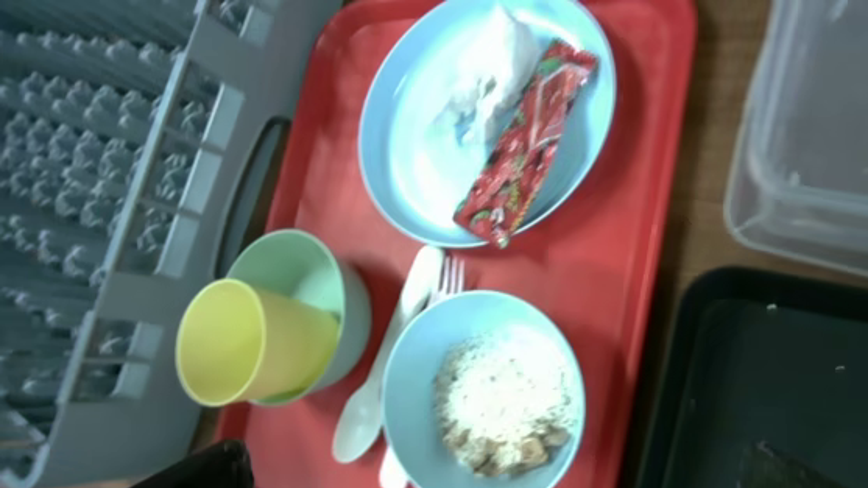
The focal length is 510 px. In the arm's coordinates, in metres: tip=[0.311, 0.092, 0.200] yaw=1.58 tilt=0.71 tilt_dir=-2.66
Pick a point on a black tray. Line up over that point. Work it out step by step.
Black tray: at (843, 373)
Where the gripper would land: (627, 409)
Error right in the picture ≈ 0.104 m
Error up in the picture ≈ 0.019 m
Picture right, in the arm's axes = (cos(yaw), sin(yaw)) = (cos(1.58), sin(1.58)) = (-0.009, 1.000)
Picture up, in the arm's axes = (-sin(yaw), cos(yaw)) = (-1.000, -0.009)
Move = error right × picture right + error up × picture up = 0.104 × (-0.009, 1.000) + 0.019 × (-1.000, -0.009) = (-0.020, 0.104) m
New position = tip + move = (0.311, 0.092) + (-0.020, 0.104) = (0.291, 0.196) m
Length of the move = √((-0.020)² + 0.104²) = 0.106 m
Lined up before the move (within 0.02 m)? 0.106 ≥ 0.02, so no
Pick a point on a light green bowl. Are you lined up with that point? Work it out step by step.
Light green bowl: at (285, 264)
Where the gripper would land: (627, 409)
Error right in the picture ≈ -0.242 m
Error up in the picture ≈ 0.099 m
Picture right, in the arm's axes = (cos(yaw), sin(yaw)) = (cos(1.58), sin(1.58)) = (-0.009, 1.000)
Picture up, in the arm's axes = (-sin(yaw), cos(yaw)) = (-1.000, -0.009)
Move = error right × picture right + error up × picture up = -0.242 × (-0.009, 1.000) + 0.099 × (-1.000, -0.009) = (-0.097, -0.243) m
New position = tip + move = (0.311, 0.092) + (-0.097, -0.243) = (0.214, -0.151) m
Length of the move = √((-0.097)² + (-0.243)²) = 0.262 m
Lined up (within 0.02 m)? 0.262 ≥ 0.02, so no
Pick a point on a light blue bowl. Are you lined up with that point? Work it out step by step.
Light blue bowl: at (476, 312)
Where the gripper would land: (627, 409)
Error right in the picture ≈ -0.082 m
Error up in the picture ≈ 0.054 m
Picture right, in the arm's axes = (cos(yaw), sin(yaw)) = (cos(1.58), sin(1.58)) = (-0.009, 1.000)
Picture up, in the arm's axes = (-sin(yaw), cos(yaw)) = (-1.000, -0.009)
Move = error right × picture right + error up × picture up = -0.082 × (-0.009, 1.000) + 0.054 × (-1.000, -0.009) = (-0.053, -0.082) m
New position = tip + move = (0.311, 0.092) + (-0.053, -0.082) = (0.258, 0.010) m
Length of the move = √((-0.053)² + (-0.082)²) = 0.098 m
Lined up (within 0.02 m)? 0.098 ≥ 0.02, so no
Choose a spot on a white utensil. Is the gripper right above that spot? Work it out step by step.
White utensil: at (359, 427)
Where the gripper would land: (627, 409)
Error right in the picture ≈ -0.179 m
Error up in the picture ≈ -0.017 m
Picture right, in the arm's axes = (cos(yaw), sin(yaw)) = (cos(1.58), sin(1.58)) = (-0.009, 1.000)
Picture up, in the arm's axes = (-sin(yaw), cos(yaw)) = (-1.000, -0.009)
Move = error right × picture right + error up × picture up = -0.179 × (-0.009, 1.000) + (-0.017) × (-1.000, -0.009) = (0.019, -0.179) m
New position = tip + move = (0.311, 0.092) + (0.019, -0.179) = (0.330, -0.087) m
Length of the move = √(0.019² + (-0.179)²) = 0.180 m
Lined up (within 0.02 m)? 0.180 ≥ 0.02, so no
